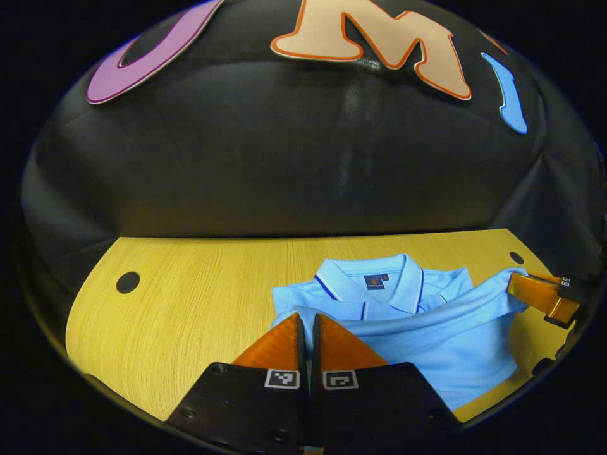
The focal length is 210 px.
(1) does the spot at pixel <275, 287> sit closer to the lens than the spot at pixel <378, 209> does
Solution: Yes
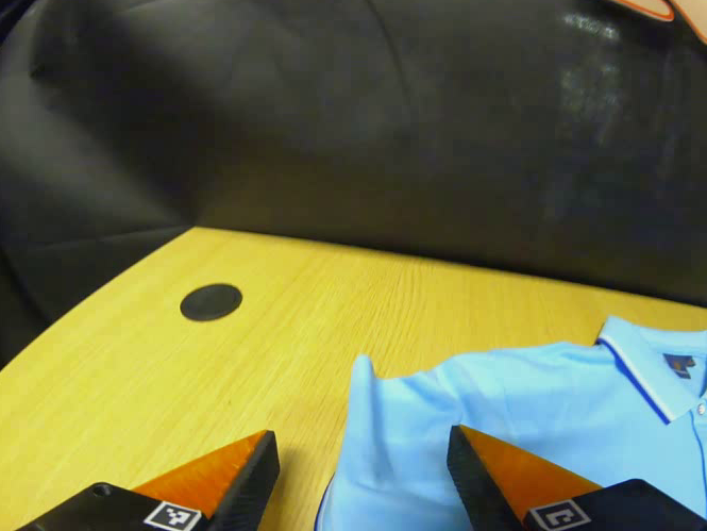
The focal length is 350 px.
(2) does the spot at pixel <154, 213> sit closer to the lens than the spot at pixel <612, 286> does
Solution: No
